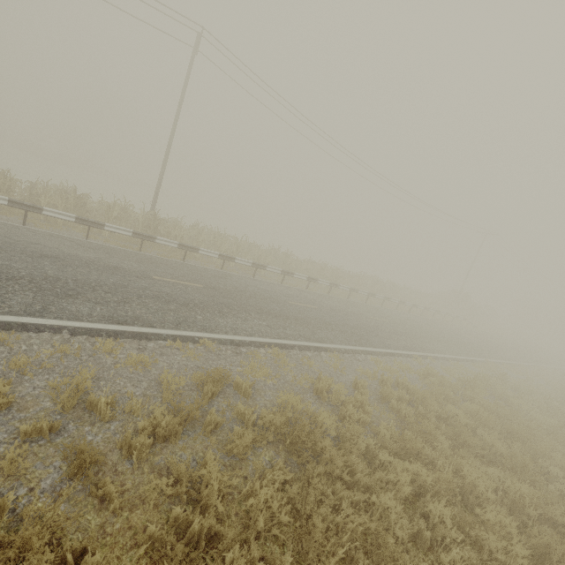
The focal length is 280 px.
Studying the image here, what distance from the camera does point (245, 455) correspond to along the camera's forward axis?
417cm

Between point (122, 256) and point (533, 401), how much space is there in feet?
59.2

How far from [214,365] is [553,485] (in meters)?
8.55

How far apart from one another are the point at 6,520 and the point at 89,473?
28.2 inches

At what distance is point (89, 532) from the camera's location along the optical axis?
2936mm

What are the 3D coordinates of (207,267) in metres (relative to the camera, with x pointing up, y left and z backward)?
(0.82, 4.02, -15.05)

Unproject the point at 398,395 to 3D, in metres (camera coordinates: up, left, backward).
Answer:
(-3.13, -3.22, -7.85)

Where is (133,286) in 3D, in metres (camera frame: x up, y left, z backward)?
(-0.12, 4.41, -8.38)

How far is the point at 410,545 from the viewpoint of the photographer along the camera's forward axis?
3.89 m

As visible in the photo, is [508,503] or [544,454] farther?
[544,454]

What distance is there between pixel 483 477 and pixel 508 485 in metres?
1.06

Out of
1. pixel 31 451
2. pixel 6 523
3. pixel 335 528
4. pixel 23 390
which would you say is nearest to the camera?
pixel 6 523

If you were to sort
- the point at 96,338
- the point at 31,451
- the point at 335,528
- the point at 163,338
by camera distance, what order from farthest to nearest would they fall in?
1. the point at 163,338
2. the point at 96,338
3. the point at 335,528
4. the point at 31,451

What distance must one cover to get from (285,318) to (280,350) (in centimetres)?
244

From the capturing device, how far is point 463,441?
6.66 metres

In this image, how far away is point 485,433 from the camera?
23.6 ft

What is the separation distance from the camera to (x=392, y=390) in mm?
8133

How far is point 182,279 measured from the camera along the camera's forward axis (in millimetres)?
10617

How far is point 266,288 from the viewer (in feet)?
46.4

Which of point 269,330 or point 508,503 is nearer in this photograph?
point 508,503

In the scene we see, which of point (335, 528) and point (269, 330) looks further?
point (269, 330)

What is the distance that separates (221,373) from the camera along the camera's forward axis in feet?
17.7
